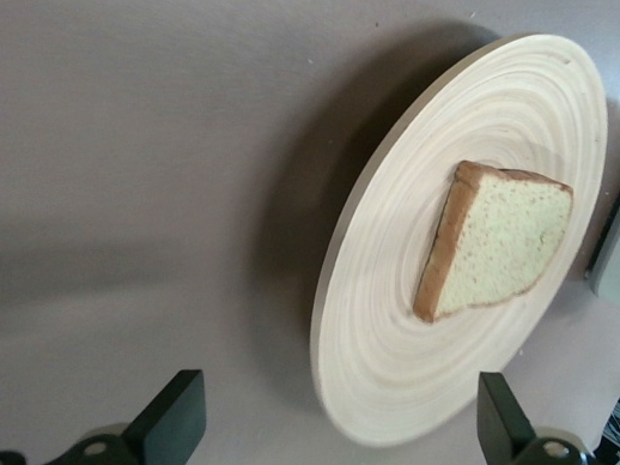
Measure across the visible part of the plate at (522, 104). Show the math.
Physical size ≈ 27.2 cm
Opposite edges: (344, 433), (568, 41)
Apparent size = √((568 - 344)² + (433 - 41)²) = 451 px
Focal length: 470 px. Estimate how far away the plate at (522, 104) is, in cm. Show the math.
Depth = focal length · physical size / apparent size = 470 · 27.2 / 451 = 28.3 cm
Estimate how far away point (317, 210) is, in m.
0.250
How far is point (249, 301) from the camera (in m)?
0.245
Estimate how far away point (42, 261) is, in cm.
17.2
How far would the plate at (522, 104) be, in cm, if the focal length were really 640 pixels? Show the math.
Depth = focal length · physical size / apparent size = 640 · 27.2 / 451 = 38.6 cm
